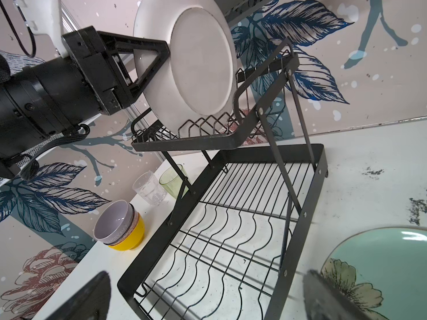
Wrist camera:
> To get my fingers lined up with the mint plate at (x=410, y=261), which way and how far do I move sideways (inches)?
10 inches to the right
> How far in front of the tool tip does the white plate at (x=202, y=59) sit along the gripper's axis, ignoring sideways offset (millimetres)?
258 millimetres
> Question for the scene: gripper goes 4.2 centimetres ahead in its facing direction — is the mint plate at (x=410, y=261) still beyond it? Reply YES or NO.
YES
